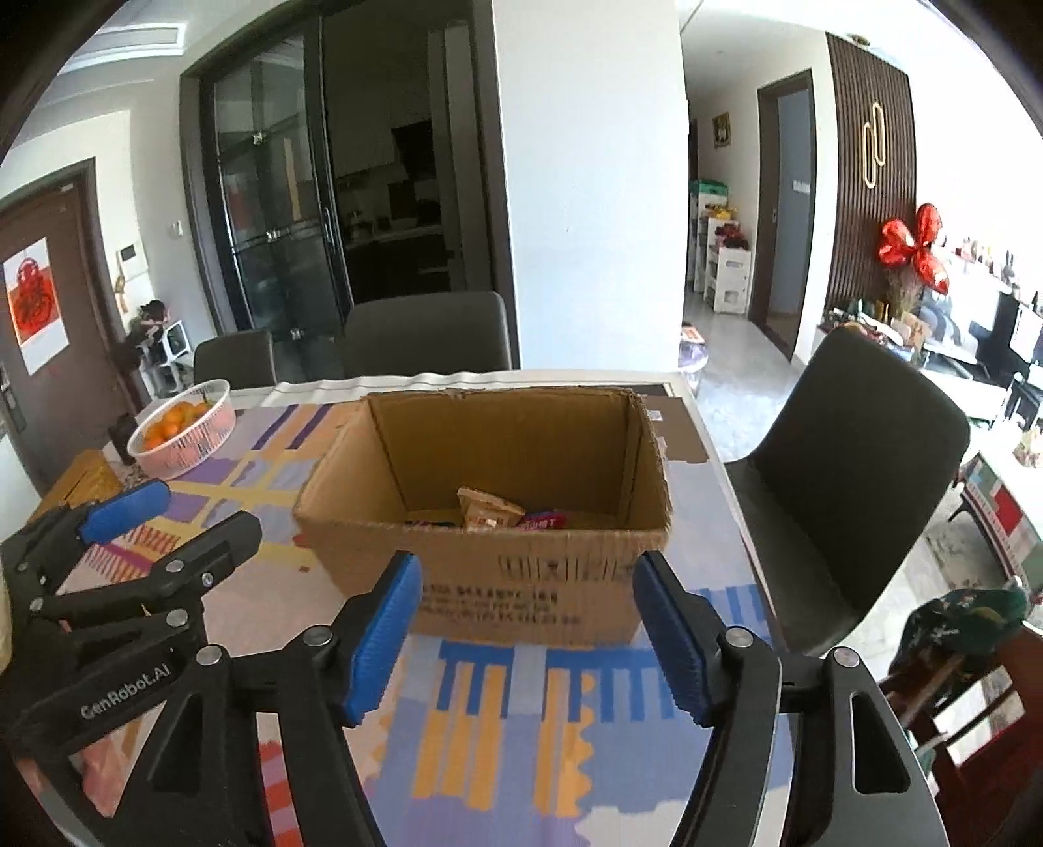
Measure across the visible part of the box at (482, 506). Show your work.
Real size ≈ 20.2 cm
Edge pixels: (482, 391), (482, 640)
Size in the image = 640 - 391 = 249 px
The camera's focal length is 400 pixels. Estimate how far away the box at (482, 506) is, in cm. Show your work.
Distance = focal length · real size / size in the image = 400 · 20.2 / 249 = 32.4 cm
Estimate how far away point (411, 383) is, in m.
0.69
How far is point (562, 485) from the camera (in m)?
0.38
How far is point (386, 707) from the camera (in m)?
0.26
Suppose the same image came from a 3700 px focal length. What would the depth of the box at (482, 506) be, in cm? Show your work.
Distance = focal length · real size / size in the image = 3700 · 20.2 / 249 = 300.2 cm
